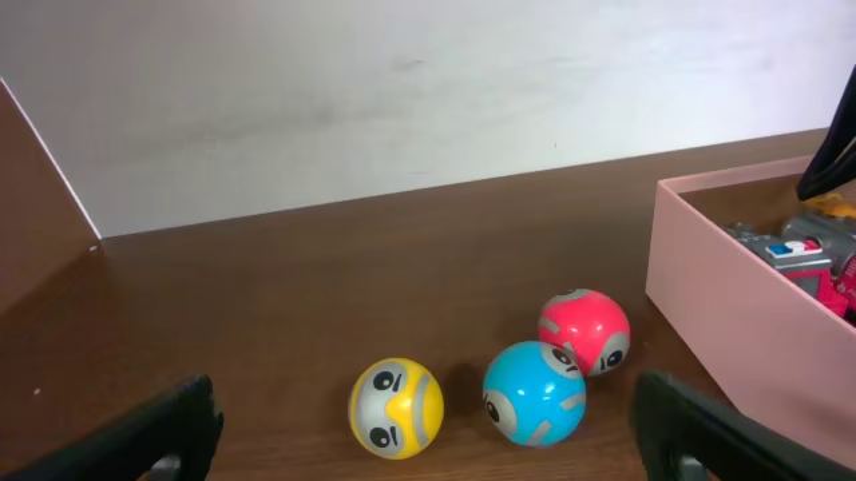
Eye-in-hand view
What advance is still needed to bring the fingertips level with the blue ball at pixel (532, 396)? No need to be exact. Don't use digits. -> One hundred two millimetres
The blue ball at pixel (532, 396) is on the left or the right of the end effector? -> Right
How far above or below the gripper's pointing line is the blue ball at pixel (532, 396) in the wrist camera image? No need to be exact. Don't use digits. -> Down by one hundred five millimetres
